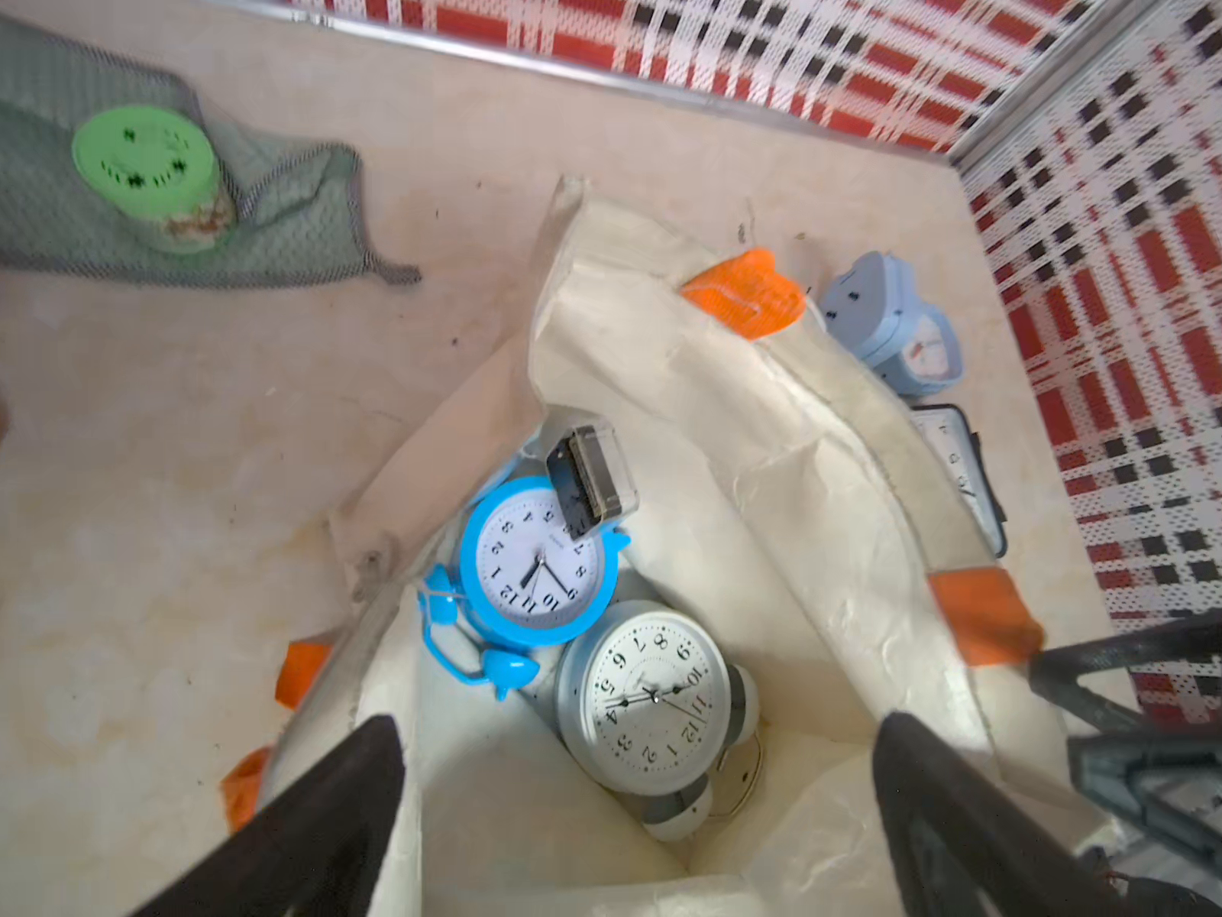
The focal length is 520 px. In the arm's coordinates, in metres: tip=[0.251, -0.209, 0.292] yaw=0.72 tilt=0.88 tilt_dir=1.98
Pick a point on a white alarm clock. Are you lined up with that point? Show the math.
White alarm clock: at (648, 698)
Where the gripper would land, going straight down: (495, 683)
Gap right in the picture ≈ 0.094 m
Gap up in the picture ≈ -0.009 m
Picture right, in the arm's axes = (cos(yaw), sin(yaw)) = (cos(0.72), sin(0.72)) = (0.752, 0.659)
Picture up, in the arm's axes = (-sin(yaw), cos(yaw)) = (-0.659, 0.752)
Move = gap right × picture right + gap up × picture up = 0.094 × (0.752, 0.659) + (-0.009) × (-0.659, 0.752) = (0.077, 0.055) m
New position = tip + move = (0.251, -0.209) + (0.077, 0.055) = (0.328, -0.154) m
Length of the move = √(0.077² + 0.055²) = 0.095 m
Lined up (within 0.02 m)? 0.095 ≥ 0.02, so no
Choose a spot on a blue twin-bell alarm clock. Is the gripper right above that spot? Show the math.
Blue twin-bell alarm clock: at (538, 562)
Where the gripper would land, going straight down: (495, 683)
Gap right in the picture ≈ 0.020 m
Gap up in the picture ≈ 0.070 m
Picture right, in the arm's axes = (cos(yaw), sin(yaw)) = (cos(0.72), sin(0.72)) = (0.752, 0.659)
Picture up, in the arm's axes = (-sin(yaw), cos(yaw)) = (-0.659, 0.752)
Move = gap right × picture right + gap up × picture up = 0.020 × (0.752, 0.659) + 0.070 × (-0.659, 0.752) = (-0.031, 0.066) m
New position = tip + move = (0.251, -0.209) + (-0.031, 0.066) = (0.220, -0.143) m
Length of the move = √((-0.031)² + 0.066²) = 0.073 m
Lined up (within 0.02 m)? 0.073 ≥ 0.02, so no
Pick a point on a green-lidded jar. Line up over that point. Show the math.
Green-lidded jar: at (150, 157)
Where the gripper would land, going straight down: (495, 683)
Gap right in the picture ≈ -0.237 m
Gap up in the picture ≈ 0.286 m
Picture right, in the arm's axes = (cos(yaw), sin(yaw)) = (cos(0.72), sin(0.72)) = (0.752, 0.659)
Picture up, in the arm's axes = (-sin(yaw), cos(yaw)) = (-0.659, 0.752)
Move = gap right × picture right + gap up × picture up = -0.237 × (0.752, 0.659) + 0.286 × (-0.659, 0.752) = (-0.367, 0.059) m
New position = tip + move = (0.251, -0.209) + (-0.367, 0.059) = (-0.116, -0.150) m
Length of the move = √((-0.367)² + 0.059²) = 0.372 m
Lined up before the move (within 0.02 m)? 0.372 ≥ 0.02, so no
